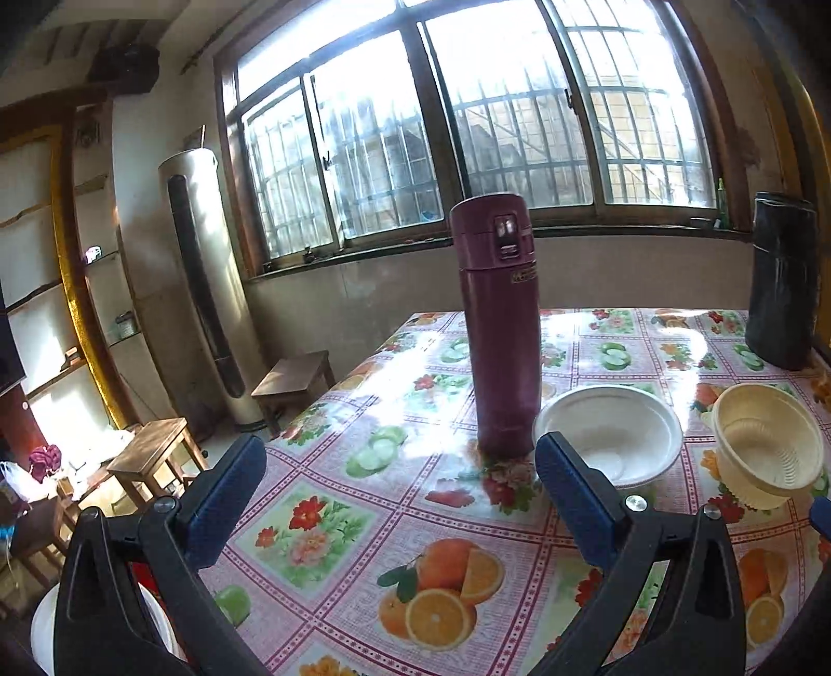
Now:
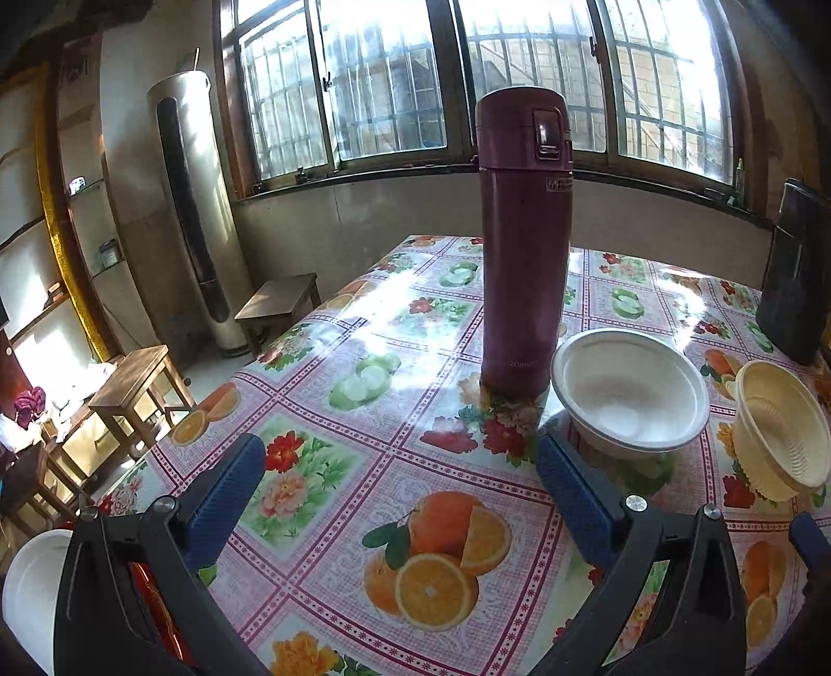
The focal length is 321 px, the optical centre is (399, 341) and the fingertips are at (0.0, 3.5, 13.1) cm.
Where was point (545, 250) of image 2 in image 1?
[518, 331]
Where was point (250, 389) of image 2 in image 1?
[275, 462]
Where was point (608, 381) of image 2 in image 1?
[591, 433]
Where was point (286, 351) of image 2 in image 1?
[306, 429]
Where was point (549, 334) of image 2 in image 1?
[531, 400]
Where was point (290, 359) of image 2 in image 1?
[309, 435]
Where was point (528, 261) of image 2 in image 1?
[503, 344]
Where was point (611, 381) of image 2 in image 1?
[593, 432]
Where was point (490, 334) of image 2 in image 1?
[481, 405]
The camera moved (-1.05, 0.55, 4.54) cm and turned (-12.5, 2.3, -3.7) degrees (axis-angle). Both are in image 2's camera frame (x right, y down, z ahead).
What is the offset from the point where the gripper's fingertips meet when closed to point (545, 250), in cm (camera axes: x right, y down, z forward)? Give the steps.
Match in image 1: (518, 331)
Lens distortion: too large to triangulate
Depth ~ 17.8 cm
Right of the camera ~ 9.0 cm
Down from the camera ~ -5.6 cm
Offset = (right, down, depth) - fingertips = (9.0, -5.6, 17.8) - (0.0, 3.5, 13.1) = (9.0, -9.1, 4.7) cm
Between the fingers? no
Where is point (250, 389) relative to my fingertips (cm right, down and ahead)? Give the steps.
Match in image 1: (275, 462)
Lens distortion: too large to triangulate
Depth ~ 28.0 cm
Right of the camera ~ -14.2 cm
Down from the camera ~ 4.6 cm
Offset = (right, down, depth) - fingertips = (-14.2, 4.6, 28.0) - (0.0, 3.5, 13.1) = (-14.2, 1.1, 14.9) cm
Between the fingers? no
